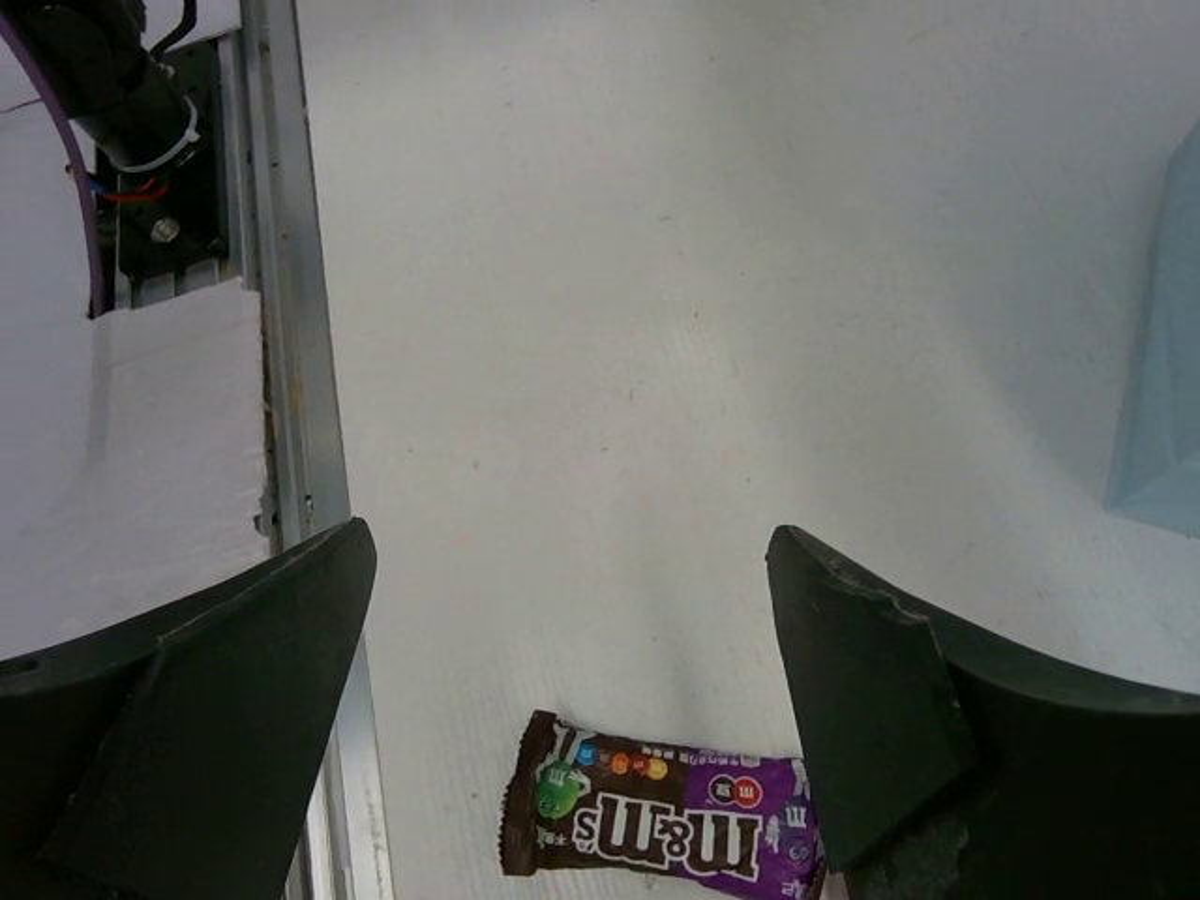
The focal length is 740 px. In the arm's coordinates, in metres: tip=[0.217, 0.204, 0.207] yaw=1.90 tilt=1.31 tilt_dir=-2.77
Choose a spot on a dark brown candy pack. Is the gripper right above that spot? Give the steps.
Dark brown candy pack: at (593, 801)
Spot straight below the gripper: (644, 677)
Gap right in the image ≈ -0.018 m
Gap up in the image ≈ -0.050 m
Image right, in the arm's axes = (cos(yaw), sin(yaw)) = (cos(1.90), sin(1.90)) = (-0.323, 0.946)
Image up, in the arm's axes = (-sin(yaw), cos(yaw)) = (-0.946, -0.323)
Move = gap right × image right + gap up × image up = -0.018 × (-0.323, 0.946) + (-0.050) × (-0.946, -0.323) = (0.053, -0.001) m
Goal = tip + move = (0.217, 0.204) + (0.053, -0.001) = (0.270, 0.203) m
Distance to move = √(0.053² + (-0.001)²) = 0.053 m
Lined up (within 0.02 m)? 0.053 ≥ 0.02, so no
